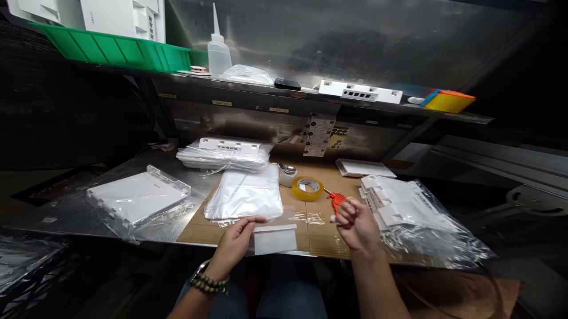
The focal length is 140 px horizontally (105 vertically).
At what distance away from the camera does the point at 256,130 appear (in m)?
0.728

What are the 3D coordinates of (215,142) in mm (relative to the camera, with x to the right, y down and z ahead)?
(-257, -95, 534)

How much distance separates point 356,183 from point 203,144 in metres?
0.669

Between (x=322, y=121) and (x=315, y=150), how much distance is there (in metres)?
0.164

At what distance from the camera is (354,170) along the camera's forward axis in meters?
0.626

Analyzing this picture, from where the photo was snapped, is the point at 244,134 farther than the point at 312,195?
Yes

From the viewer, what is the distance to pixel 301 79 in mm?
469

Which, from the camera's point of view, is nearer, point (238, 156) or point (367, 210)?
point (367, 210)

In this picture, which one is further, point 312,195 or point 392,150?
point 392,150

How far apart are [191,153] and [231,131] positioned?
0.259 meters

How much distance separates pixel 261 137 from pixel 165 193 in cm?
46.0

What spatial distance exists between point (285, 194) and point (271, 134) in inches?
15.93

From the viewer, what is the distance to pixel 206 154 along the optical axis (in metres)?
0.503

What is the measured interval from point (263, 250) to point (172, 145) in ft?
2.291

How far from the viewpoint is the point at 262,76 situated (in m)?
0.388

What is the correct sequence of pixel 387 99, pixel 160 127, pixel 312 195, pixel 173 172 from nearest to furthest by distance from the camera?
pixel 387 99 < pixel 312 195 < pixel 173 172 < pixel 160 127

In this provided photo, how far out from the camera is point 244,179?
0.534m

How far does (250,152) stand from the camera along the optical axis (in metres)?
0.532

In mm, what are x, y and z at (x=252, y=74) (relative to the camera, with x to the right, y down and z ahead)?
(-81, -319, 386)

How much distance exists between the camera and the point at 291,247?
0.316 metres

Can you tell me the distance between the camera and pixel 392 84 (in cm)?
47.7

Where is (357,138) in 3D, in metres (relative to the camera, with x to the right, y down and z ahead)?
(0.349, -0.138, 0.640)

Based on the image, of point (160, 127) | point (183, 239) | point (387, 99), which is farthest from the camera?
point (160, 127)
